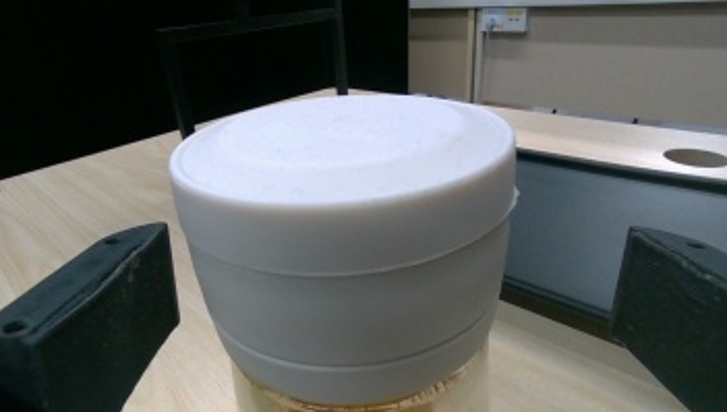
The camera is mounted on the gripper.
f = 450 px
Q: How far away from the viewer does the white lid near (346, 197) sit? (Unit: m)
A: 0.059 metres
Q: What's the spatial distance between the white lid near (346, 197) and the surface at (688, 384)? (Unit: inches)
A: 2.6 inches
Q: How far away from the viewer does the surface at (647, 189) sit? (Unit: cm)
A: 36.0 centimetres
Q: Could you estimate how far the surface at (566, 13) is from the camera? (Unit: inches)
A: 60.8 inches
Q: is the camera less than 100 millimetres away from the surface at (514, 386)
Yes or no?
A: no
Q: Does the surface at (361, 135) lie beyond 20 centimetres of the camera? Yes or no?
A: no
